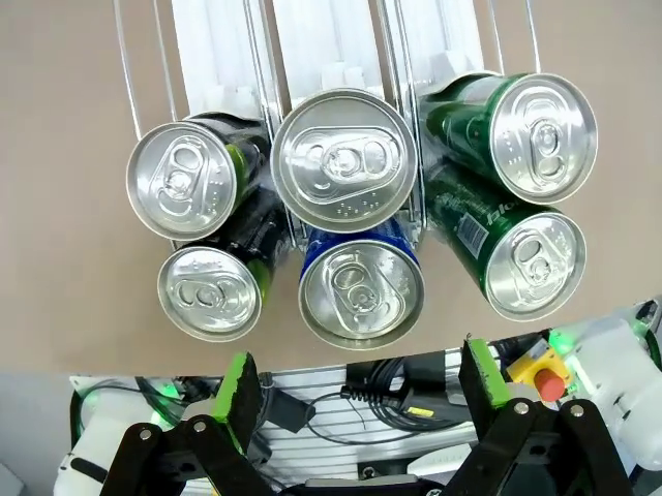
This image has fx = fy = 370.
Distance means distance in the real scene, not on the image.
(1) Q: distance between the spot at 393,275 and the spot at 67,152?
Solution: approx. 299 millimeters
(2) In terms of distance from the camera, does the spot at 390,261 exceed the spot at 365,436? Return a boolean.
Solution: false
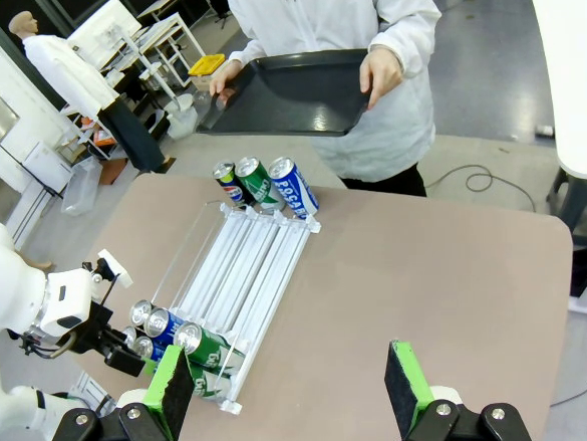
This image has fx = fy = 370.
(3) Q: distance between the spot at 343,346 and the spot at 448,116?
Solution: approx. 1740 millimeters
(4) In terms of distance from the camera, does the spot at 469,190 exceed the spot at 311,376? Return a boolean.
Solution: true
